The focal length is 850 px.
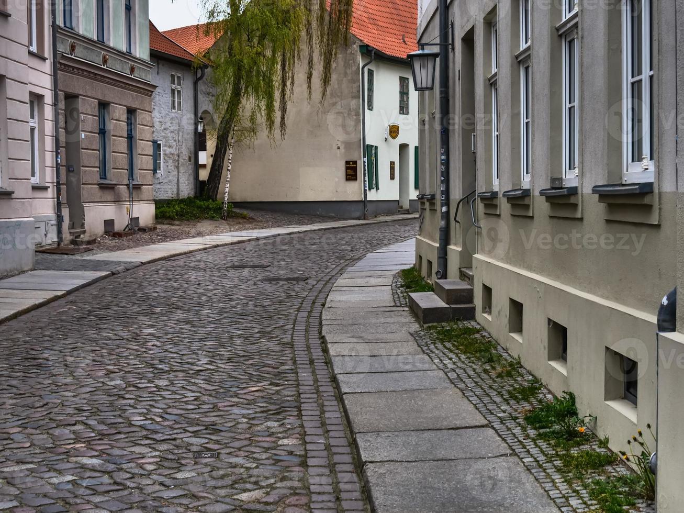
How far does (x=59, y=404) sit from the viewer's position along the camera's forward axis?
21.2ft

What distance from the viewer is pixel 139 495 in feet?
15.0

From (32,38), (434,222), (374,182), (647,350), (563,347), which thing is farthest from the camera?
(374,182)

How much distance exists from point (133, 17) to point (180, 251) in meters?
8.33

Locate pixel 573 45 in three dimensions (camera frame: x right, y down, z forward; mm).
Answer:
(1786, -1630, 6527)

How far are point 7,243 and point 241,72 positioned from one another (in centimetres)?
1545

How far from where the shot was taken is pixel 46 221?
1902 centimetres

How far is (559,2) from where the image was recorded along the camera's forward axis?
659 cm

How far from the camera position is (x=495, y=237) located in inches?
348

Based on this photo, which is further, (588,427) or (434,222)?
(434,222)

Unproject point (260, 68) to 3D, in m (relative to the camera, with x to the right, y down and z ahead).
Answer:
(-2.76, -6.35, 28.62)

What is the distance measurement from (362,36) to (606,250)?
33.5 m

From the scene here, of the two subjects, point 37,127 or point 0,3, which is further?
point 37,127

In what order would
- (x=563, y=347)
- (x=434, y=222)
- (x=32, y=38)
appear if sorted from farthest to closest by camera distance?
(x=32, y=38), (x=434, y=222), (x=563, y=347)

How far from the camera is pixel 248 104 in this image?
121ft

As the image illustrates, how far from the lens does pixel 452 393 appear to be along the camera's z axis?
21.5ft

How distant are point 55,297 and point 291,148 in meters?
25.6

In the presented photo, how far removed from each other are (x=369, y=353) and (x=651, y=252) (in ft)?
13.1

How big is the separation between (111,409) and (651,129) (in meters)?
4.26

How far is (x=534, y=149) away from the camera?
7.21m

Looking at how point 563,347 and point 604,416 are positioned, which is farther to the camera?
point 563,347

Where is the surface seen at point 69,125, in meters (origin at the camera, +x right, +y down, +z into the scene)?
(-6.80, -3.26, 21.09)

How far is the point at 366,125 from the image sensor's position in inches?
1451
